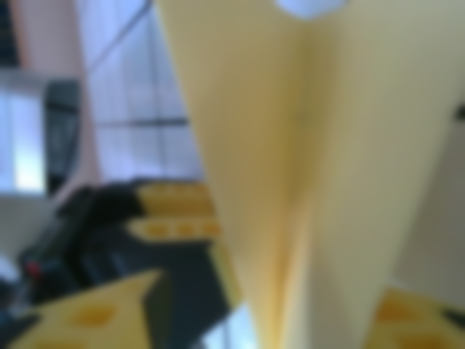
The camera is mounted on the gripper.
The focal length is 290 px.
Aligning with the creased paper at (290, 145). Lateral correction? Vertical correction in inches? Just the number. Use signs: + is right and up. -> (1, 1)
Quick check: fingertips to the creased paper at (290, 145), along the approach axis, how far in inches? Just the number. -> 2
